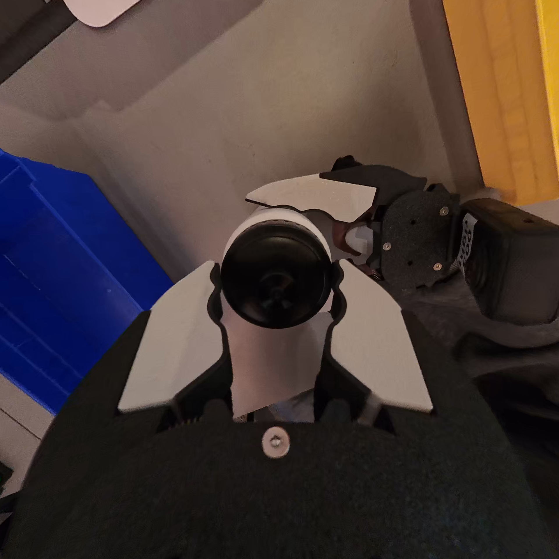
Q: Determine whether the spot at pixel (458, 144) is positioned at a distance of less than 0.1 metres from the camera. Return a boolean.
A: false
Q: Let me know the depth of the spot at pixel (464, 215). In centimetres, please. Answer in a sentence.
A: The spot at pixel (464, 215) appears at a camera distance of 15.3 centimetres.
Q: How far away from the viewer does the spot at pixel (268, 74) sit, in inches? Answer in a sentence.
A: Along the camera's viewing axis, the spot at pixel (268, 74) is 10.4 inches out.
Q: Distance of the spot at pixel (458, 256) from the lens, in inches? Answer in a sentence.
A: The depth of the spot at pixel (458, 256) is 6.5 inches.
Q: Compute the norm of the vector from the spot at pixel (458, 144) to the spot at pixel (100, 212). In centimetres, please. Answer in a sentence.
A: The Euclidean distance from the spot at pixel (458, 144) to the spot at pixel (100, 212) measures 44.2 centimetres.
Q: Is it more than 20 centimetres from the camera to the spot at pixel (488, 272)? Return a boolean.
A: false
